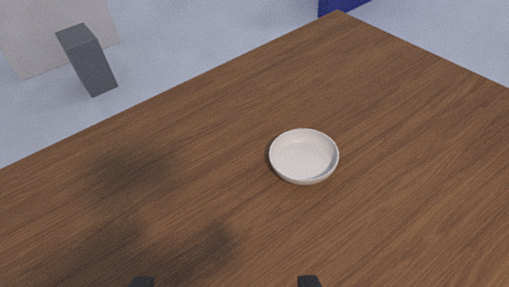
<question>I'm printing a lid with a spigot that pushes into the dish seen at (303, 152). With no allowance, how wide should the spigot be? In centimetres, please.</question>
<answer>8.1</answer>
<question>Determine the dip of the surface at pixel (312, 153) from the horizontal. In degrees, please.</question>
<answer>0</answer>
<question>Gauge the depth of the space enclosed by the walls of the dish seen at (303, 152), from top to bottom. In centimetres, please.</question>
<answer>1.7</answer>
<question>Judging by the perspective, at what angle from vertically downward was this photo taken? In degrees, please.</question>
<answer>43</answer>
